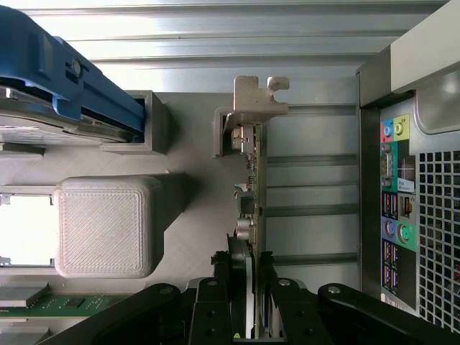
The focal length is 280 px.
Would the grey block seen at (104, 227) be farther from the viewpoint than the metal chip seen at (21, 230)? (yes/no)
No
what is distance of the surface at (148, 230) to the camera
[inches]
Approximately 3.1in.
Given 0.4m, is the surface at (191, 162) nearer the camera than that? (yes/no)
Yes
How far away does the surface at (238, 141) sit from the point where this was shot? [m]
I'd estimate 0.156m.
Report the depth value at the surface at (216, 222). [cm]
Its depth is about 22.1cm.
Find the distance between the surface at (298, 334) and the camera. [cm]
Depth: 7.3cm.
